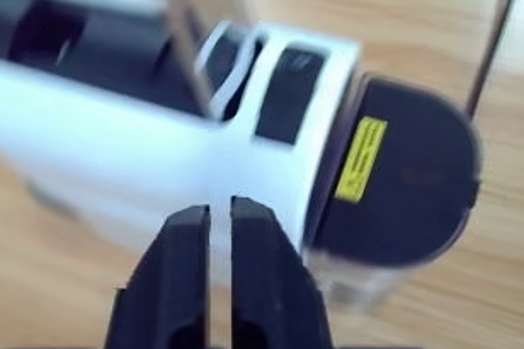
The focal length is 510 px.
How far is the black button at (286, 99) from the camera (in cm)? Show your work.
True size ≈ 4.3 cm
Opposite edges: (272, 139), (305, 49)
Apparent size = √((305 - 272)² + (139 - 49)²) = 96 px
Distance = focal length × true size / apparent size = 510 × 4.3 / 96 = 22.8 cm
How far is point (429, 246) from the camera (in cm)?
24.3
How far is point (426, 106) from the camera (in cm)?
26.4
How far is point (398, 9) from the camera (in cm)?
48.1
